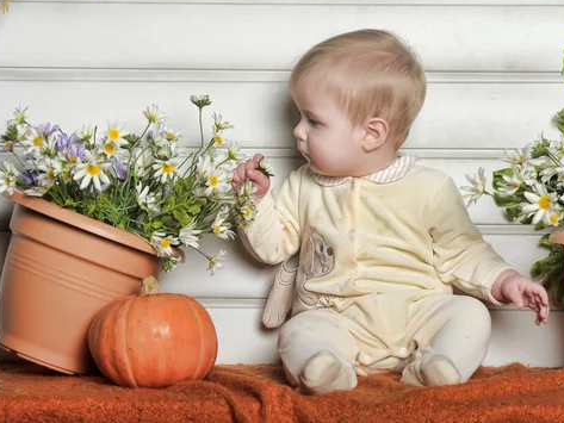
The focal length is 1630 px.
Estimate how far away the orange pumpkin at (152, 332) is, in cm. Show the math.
Endpoints: (87, 333), (216, 333)
Real size ≈ 15.6 cm
Size in pixels = 216 - 87 = 129 px
Depth = focal length · real size / size in pixels = 1630 · 15.6 / 129 = 197.1 cm
